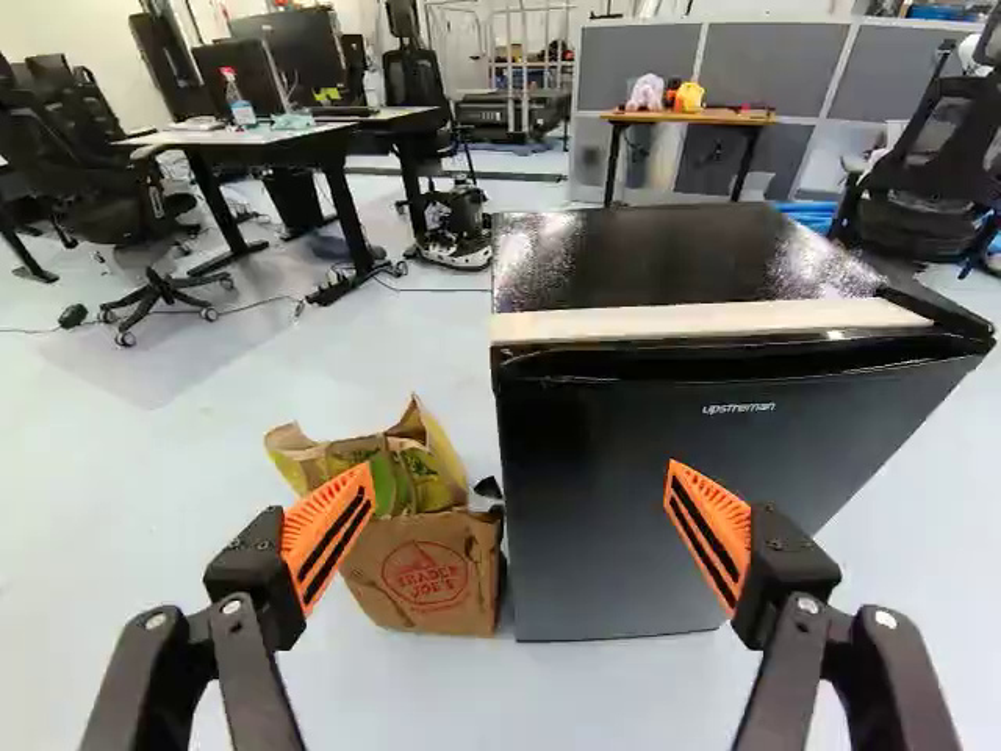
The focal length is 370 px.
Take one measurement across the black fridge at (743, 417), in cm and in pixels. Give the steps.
True size: about 43.6 cm
Edge pixels: (499, 428), (933, 409)
Apparent size = sqrt((933 - 499)^2 + (428 - 409)^2) = 434 px
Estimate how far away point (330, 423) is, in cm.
133.9
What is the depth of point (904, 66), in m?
2.05
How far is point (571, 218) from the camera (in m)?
0.56
